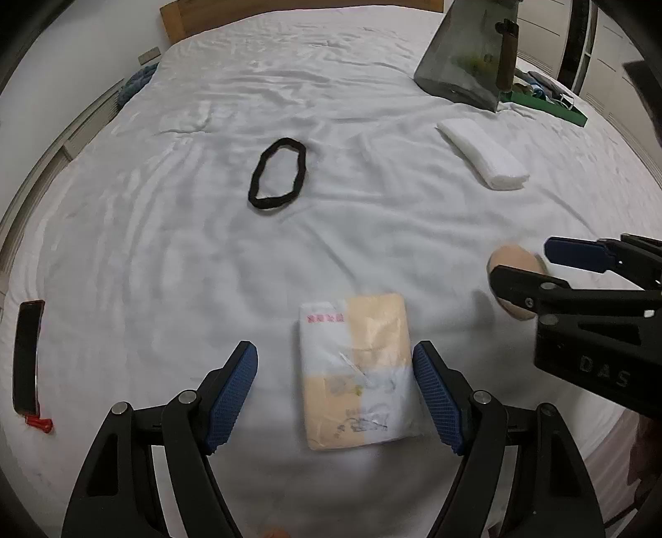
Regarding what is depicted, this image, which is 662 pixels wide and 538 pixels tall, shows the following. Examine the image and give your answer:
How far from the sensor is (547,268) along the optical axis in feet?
0.413

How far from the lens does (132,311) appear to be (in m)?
0.130

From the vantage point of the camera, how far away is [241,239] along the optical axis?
0.152 metres

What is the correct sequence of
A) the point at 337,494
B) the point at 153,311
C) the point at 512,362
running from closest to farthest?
the point at 337,494, the point at 512,362, the point at 153,311

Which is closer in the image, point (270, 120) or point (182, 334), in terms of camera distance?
point (182, 334)

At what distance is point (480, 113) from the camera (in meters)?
0.221

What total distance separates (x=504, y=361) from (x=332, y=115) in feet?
0.785

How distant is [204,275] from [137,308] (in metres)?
0.056

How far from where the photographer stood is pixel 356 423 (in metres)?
0.088

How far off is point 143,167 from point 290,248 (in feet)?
0.675

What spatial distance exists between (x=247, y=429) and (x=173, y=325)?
2.87 inches

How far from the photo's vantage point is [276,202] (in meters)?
0.161

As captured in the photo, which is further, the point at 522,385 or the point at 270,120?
the point at 270,120

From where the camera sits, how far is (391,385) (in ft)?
0.310

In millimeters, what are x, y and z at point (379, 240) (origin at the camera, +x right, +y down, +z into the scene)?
(27, -16, 145)

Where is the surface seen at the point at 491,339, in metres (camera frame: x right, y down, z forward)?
(0.085, 0.036, 0.112)

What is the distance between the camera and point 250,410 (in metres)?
0.104

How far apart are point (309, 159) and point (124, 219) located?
167 mm

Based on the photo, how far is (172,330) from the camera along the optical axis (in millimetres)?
125

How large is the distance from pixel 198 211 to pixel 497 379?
21.7 cm

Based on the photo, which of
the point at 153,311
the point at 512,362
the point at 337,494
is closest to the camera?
the point at 337,494

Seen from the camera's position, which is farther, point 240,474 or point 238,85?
point 238,85

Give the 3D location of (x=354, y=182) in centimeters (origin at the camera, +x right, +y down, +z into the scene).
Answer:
(1.6, -5.9, 16.8)
